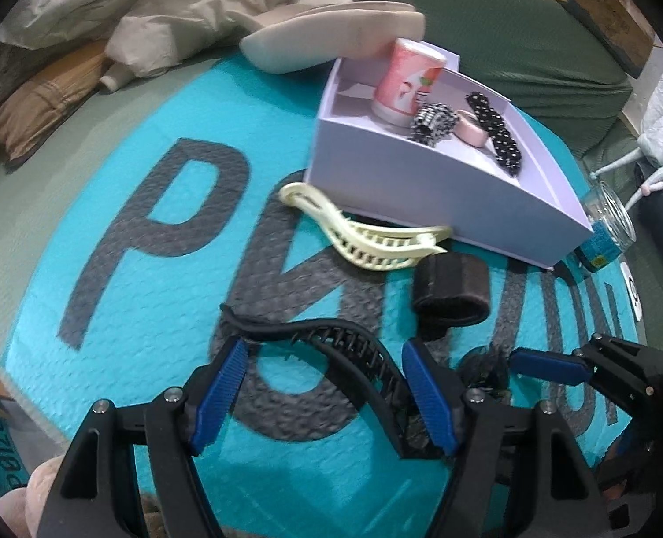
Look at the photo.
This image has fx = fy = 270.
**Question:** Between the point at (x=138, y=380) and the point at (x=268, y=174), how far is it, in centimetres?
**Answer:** 14.8 centimeters

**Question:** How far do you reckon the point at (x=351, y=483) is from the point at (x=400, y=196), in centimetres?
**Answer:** 15.1 centimeters

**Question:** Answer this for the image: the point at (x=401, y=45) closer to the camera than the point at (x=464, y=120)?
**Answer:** yes

